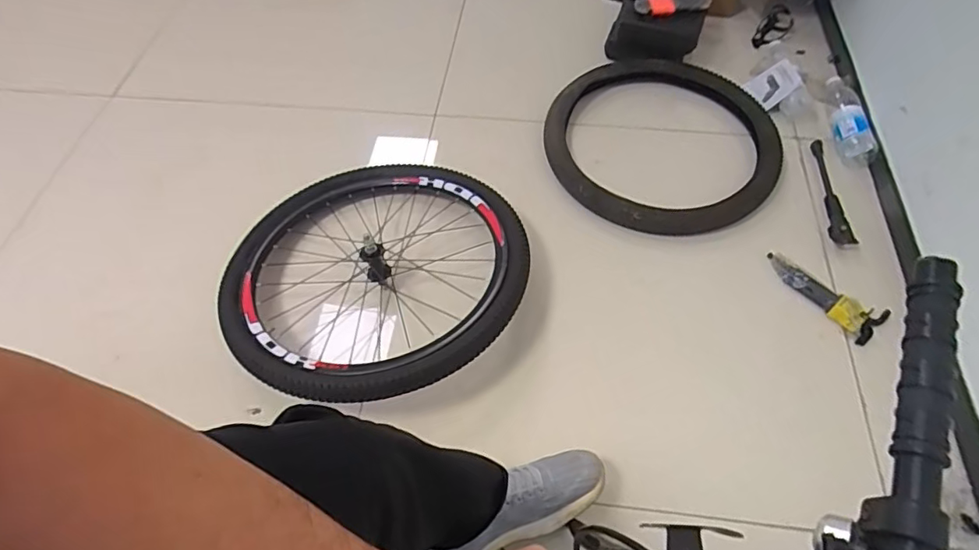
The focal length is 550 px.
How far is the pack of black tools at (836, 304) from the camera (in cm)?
95.8
